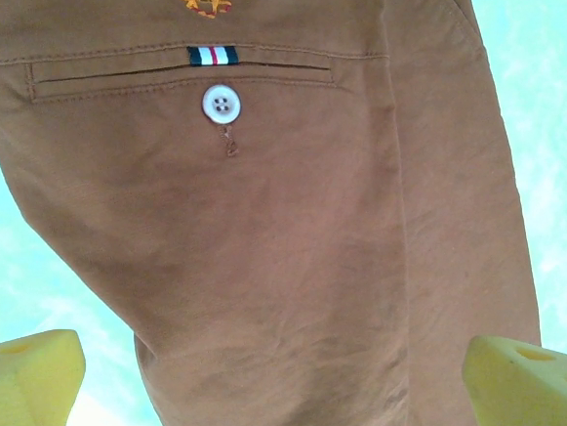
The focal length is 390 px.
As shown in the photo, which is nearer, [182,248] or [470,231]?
[182,248]

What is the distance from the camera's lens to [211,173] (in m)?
0.154

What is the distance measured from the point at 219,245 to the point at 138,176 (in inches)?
1.64

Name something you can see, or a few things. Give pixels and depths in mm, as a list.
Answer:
- seat (20,276): 183 mm

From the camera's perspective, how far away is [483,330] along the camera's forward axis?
1.083 ft

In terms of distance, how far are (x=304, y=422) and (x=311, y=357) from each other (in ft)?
0.104

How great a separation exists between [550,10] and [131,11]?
11.78 inches

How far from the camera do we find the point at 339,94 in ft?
0.597

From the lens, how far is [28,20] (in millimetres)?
129

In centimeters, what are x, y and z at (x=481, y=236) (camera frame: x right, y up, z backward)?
(15.4, -1.9, -30.2)

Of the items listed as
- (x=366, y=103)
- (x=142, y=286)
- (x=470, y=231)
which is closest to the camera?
(x=142, y=286)

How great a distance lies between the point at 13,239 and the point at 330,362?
165 mm

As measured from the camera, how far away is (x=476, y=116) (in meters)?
0.262

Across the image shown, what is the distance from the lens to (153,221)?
0.146m

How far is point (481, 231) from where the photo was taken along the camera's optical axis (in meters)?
0.301

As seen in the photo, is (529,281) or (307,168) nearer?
(307,168)

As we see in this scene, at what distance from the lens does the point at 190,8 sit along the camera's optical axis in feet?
0.487

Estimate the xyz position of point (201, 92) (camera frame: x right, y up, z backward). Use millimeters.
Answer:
(-32, 47, -148)
